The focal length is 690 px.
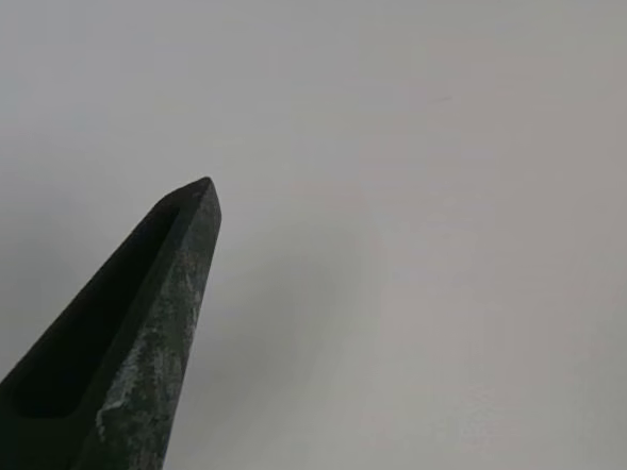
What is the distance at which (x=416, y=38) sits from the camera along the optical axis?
13.69 inches

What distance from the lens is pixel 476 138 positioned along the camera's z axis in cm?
32.6

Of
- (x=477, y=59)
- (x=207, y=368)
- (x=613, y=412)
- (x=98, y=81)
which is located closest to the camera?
(x=613, y=412)

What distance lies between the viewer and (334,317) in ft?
1.02

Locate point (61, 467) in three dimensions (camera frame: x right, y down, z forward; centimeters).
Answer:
(-2.5, 2.3, 7.3)

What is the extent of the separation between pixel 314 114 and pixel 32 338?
165mm

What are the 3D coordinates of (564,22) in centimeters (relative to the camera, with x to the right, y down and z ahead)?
(13.0, -11.0, 33.7)

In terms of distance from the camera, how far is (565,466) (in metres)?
0.28

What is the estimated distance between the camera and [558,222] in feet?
1.01

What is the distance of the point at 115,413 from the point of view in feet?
0.28

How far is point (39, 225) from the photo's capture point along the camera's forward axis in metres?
0.35

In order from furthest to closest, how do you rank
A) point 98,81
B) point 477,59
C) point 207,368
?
point 98,81 > point 477,59 > point 207,368

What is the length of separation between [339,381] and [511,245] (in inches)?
3.91

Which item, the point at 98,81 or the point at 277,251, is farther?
the point at 98,81

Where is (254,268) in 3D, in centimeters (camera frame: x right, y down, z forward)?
(-2.5, 1.5, 32.5)

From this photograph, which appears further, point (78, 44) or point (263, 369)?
point (78, 44)

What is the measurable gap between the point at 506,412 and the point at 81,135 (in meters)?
0.24

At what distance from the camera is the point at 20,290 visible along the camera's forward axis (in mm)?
340

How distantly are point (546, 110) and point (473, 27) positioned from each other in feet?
0.20

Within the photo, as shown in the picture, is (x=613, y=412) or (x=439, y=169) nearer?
(x=613, y=412)

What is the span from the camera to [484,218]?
1.030ft

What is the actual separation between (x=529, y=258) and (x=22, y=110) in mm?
262

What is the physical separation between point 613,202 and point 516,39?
9.8 centimetres
